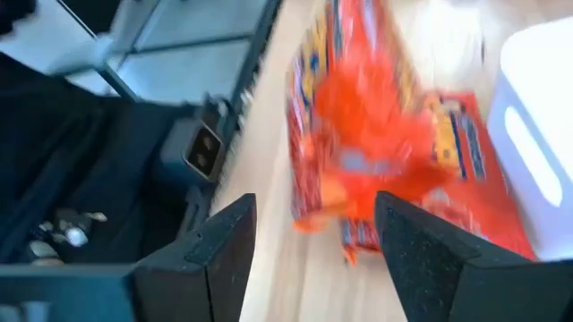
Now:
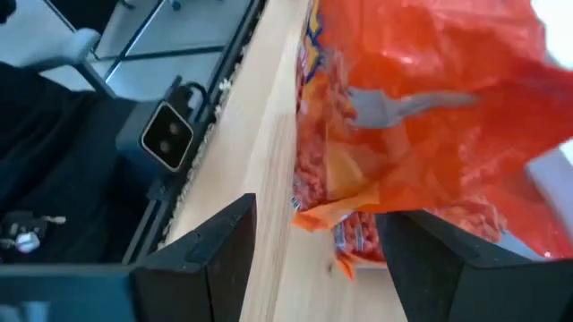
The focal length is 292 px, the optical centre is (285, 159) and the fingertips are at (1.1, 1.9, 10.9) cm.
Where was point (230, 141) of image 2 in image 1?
[256, 151]
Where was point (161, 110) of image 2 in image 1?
[200, 131]
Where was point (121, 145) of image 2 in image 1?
[166, 160]
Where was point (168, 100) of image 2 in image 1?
[203, 119]
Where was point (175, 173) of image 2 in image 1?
[210, 181]
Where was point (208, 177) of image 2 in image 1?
[238, 183]
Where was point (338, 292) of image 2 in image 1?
[354, 281]
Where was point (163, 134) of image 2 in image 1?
[200, 149]
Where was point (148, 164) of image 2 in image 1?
[187, 174]
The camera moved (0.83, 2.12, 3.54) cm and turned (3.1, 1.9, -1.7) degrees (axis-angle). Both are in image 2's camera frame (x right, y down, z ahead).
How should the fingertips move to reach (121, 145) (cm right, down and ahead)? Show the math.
In image 1: (166, 160)
Lens distortion: small
Corrected for the turn = (166, 160) rotated by (-3.1, -1.9, 1.7) degrees = (154, 172)
Disparity in x = 154 - 121 = 33 px
Pixels from centre = 154 - 285 = -131 px
Depth = (focal length * move right - pixels from centre * move ahead) / disparity = (292 * 0.83 - (-131) * 3.54) / 33 = (242.36 - (-463.74)) / 33 = 706.1 / 33 = 21.4 cm
Right of the camera = (x - centre x) * depth / focal length = (121 - 285) * 21.4 / 292 = -12.0 cm
Down from the camera = (y - centre y) * depth / focal length = (145 - 159) * 21.4 / 292 = -1.0 cm
Offset = (right, down, depth) - fingertips = (-12.0, -1.0, 21.4) - (1.1, 1.9, 10.9) = (-13.1, -2.9, 10.5) cm
Between the fingers? no
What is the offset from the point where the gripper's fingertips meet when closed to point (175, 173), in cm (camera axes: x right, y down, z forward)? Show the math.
In image 1: (210, 181)
Lens distortion: small
Corrected for the turn = (210, 181) rotated by (-3.1, -1.9, 1.7) degrees = (198, 195)
Disparity in x = 198 - 175 = 23 px
Pixels from centre = 198 - 285 = -87 px
Depth = (focal length * move right - pixels from centre * move ahead) / disparity = (292 * 0.83 - (-87) * 3.54) / 23 = (242.36 - (-307.98)) / 23 = 550.34 / 23 = 23.9 cm
Right of the camera = (x - centre x) * depth / focal length = (175 - 285) * 23.9 / 292 = -9.0 cm
Down from the camera = (y - centre y) * depth / focal length = (173 - 159) * 23.9 / 292 = 1.1 cm
Offset = (right, down, depth) - fingertips = (-9.0, 1.1, 23.9) - (1.1, 1.9, 10.9) = (-10.1, -0.8, 13.0) cm
Between the fingers? no
